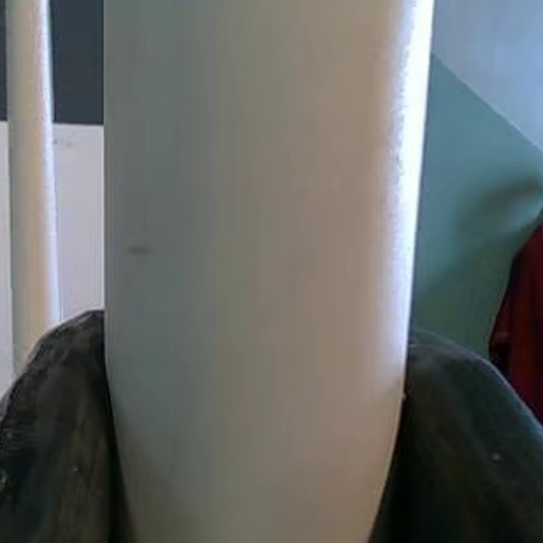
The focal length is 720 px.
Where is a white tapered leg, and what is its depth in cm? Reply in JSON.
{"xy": [269, 16], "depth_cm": 6.1}
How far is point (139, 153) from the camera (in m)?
0.07
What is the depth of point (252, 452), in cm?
6.7
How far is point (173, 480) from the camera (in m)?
0.07
